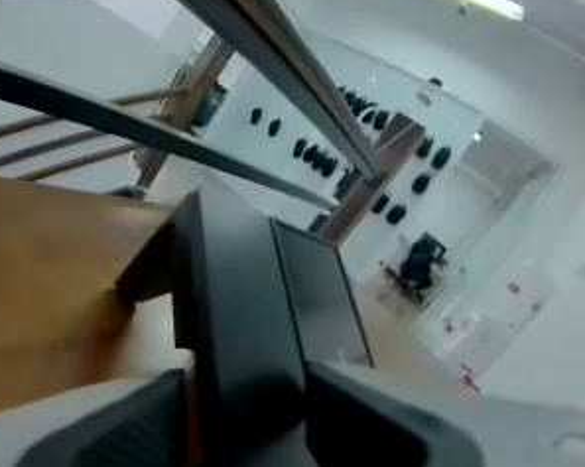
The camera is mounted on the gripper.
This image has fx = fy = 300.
Can you estimate how far the surface at (304, 136) is from the surface at (420, 253)?
a: 2.00 m b: 3.31 m c: 5.48 m d: 1.21 m
-> b
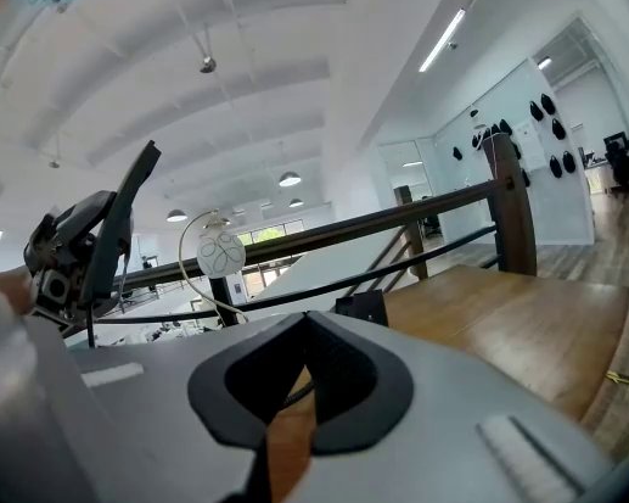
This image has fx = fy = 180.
Can you estimate how far the surface at (230, 279) is from the surface at (181, 115)?
a: 1.91 m b: 3.97 m c: 5.74 m d: 2.75 m
-> c
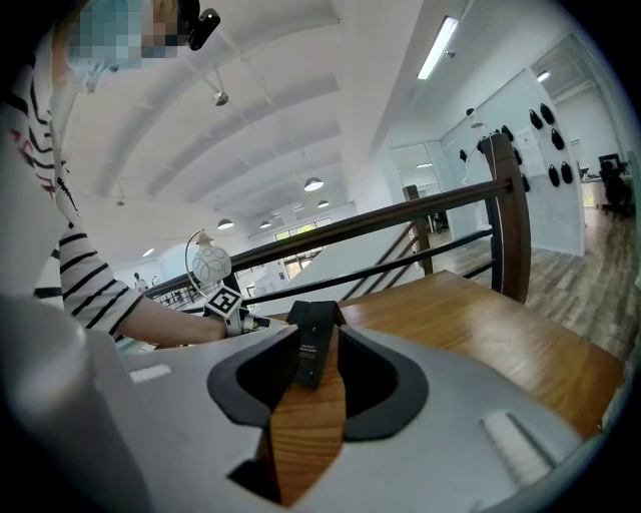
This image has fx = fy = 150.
Can you estimate how far the surface at (370, 137) is from the surface at (367, 286)?
a: 3.50 m b: 2.41 m c: 1.14 m d: 1.66 m
-> b
